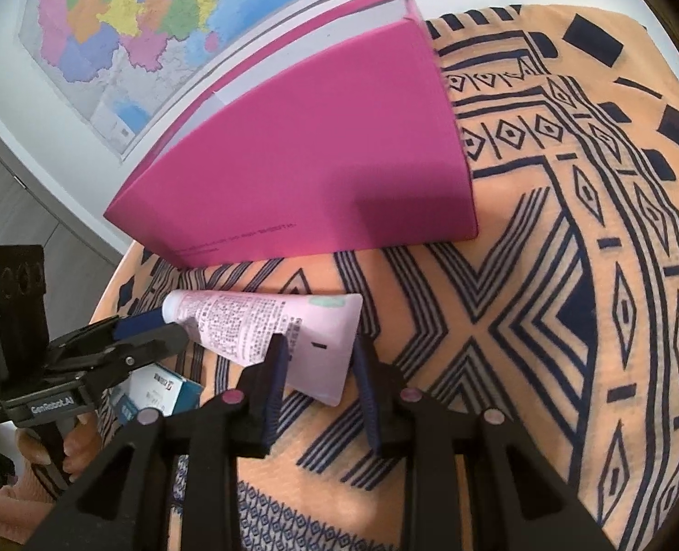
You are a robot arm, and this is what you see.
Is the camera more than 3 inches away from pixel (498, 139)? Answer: Yes.
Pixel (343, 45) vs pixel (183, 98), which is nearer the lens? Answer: Pixel (343, 45).
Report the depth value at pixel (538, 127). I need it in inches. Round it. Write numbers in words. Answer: Six inches.
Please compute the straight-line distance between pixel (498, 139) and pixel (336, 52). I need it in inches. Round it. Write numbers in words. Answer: Six inches.
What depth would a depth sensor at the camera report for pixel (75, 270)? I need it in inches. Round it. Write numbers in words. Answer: Thirty-six inches.
